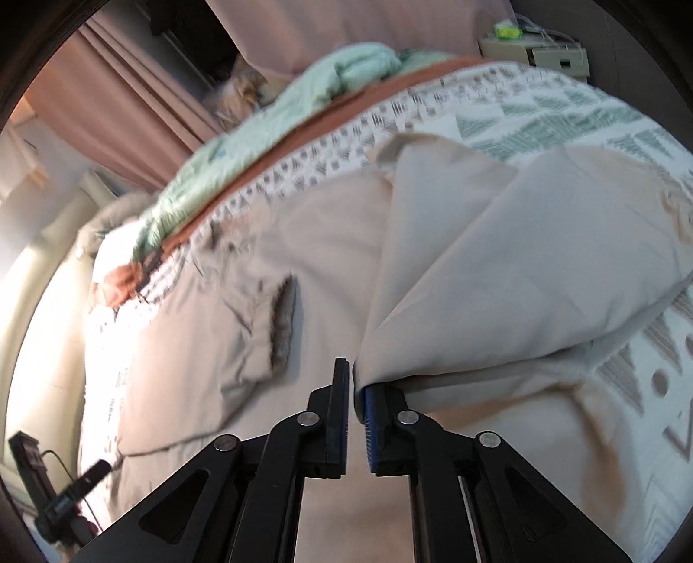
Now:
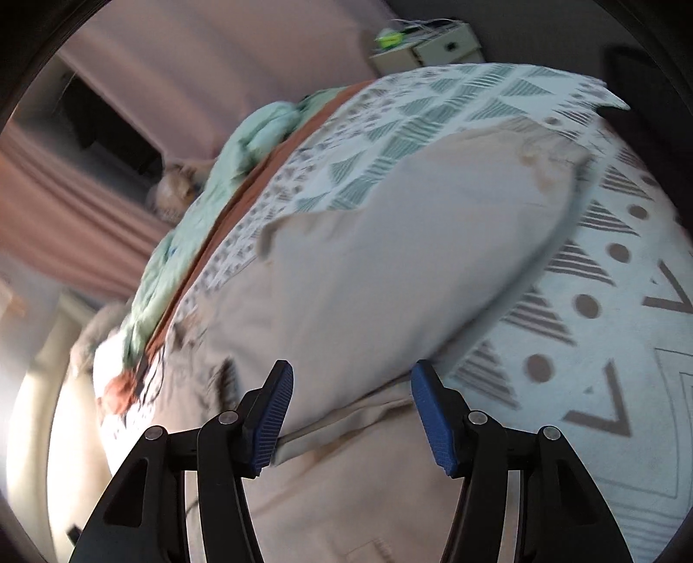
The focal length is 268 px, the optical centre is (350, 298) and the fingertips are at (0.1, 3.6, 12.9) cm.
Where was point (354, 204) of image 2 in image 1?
[502, 162]
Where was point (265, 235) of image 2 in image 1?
[394, 146]
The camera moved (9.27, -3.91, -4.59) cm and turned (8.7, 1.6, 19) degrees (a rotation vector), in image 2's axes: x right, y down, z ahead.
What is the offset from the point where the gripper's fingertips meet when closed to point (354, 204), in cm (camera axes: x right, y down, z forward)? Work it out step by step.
Same point in image 1: (502, 162)
Lens distortion: too large to triangulate
Estimated depth ≈ 30.6 cm
Right of the camera ≈ 0.5 cm
Down from the camera ≈ -11.2 cm
From the fingertips = (right, down, depth) - fingertips = (0.5, -11.2, 30.6) - (0.1, 3.6, 12.9) = (0.4, -14.8, 17.7) cm
Is that point where the fingertips would close? no
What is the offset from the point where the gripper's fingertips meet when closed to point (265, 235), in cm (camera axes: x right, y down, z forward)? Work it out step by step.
Same point in image 1: (394, 146)
Lens distortion: significant, but it mostly cancels in the depth
Without the rotation = (394, 146) rotated by (-8.7, -1.6, -19) degrees = (342, 191)
Parallax in x = 342 - 265 = 77 px
Pixels from centre = 342 - 350 = -8 px
Depth = (focal length × move right - pixels from centre × move ahead) / parallax = (268 × 9.27 - (-8) × (-4.59)) / 77 = (2484.36 - 36.72) / 77 = 2447.64 / 77 = 31.8 cm
Right of the camera ≈ -10.6 cm
Down from the camera ≈ -7.8 cm
From the fingertips = (right, down, depth) - fingertips = (-10.6, -7.8, 31.8) - (0.1, 3.6, 12.9) = (-10.7, -11.4, 18.9) cm
Is that point where the fingertips would close? no
